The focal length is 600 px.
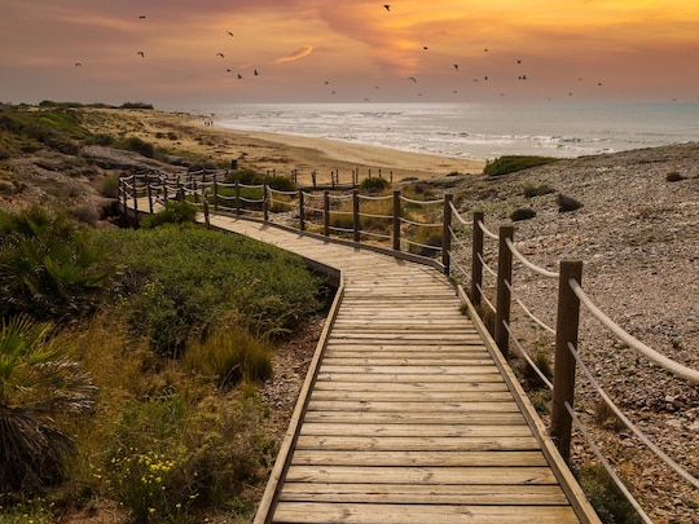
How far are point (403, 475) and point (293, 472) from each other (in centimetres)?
76

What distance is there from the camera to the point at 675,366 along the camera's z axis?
8.66 ft

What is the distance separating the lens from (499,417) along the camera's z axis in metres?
4.90

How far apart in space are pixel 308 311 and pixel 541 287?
13.8ft

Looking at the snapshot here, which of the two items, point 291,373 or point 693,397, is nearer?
point 693,397

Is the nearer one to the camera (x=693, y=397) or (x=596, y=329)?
(x=693, y=397)

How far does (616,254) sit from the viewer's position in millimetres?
11901

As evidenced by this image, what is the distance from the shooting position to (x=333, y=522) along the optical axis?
11.7 ft

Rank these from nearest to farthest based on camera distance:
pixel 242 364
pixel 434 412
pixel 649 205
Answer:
pixel 434 412
pixel 242 364
pixel 649 205

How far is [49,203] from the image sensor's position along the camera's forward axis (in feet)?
70.0

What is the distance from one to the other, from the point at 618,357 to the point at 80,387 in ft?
19.4

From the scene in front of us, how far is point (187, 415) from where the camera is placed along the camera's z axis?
17.9 ft

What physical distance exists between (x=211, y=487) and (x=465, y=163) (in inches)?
2091

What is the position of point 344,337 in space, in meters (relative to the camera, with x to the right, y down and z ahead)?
(-0.05, 0.89, 7.10)

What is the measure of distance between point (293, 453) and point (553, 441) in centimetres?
191

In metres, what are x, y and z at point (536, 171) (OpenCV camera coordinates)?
(8.09, -3.92, 25.65)

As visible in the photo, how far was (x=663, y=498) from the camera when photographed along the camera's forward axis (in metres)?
4.75

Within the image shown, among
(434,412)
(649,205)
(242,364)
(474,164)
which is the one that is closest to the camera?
(434,412)

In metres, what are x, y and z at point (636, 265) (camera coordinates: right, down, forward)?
(5.33, 0.07, 10.97)

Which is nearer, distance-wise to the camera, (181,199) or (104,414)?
(104,414)

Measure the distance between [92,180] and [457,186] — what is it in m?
17.9

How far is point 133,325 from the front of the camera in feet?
27.1

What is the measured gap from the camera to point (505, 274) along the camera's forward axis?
6.19 metres
